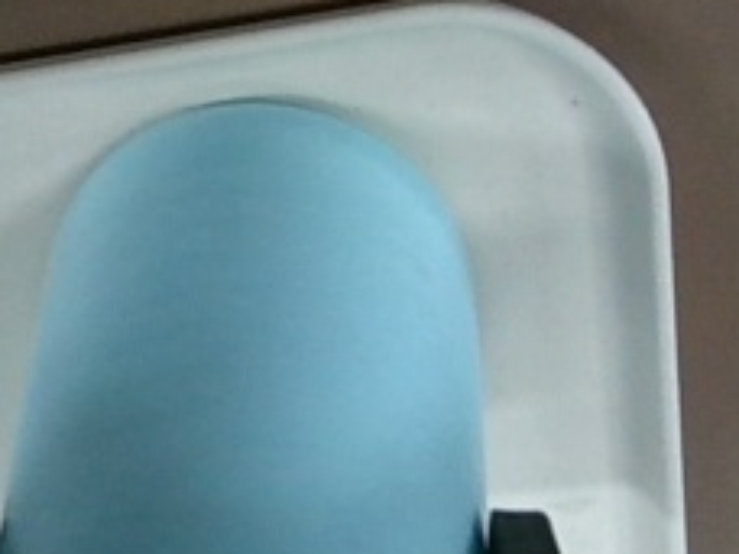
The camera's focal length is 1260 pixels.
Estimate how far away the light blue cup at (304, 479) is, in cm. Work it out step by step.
Real size ≈ 5.6 cm
Edge pixels: (11, 479), (484, 479)
Size in the image = 484 − 11 = 473 px
Depth = focal length × real size / size in the image = 1260 × 5.6 / 473 = 14.9 cm
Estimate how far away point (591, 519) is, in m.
0.230
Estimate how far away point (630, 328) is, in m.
0.213
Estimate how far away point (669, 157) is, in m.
0.206
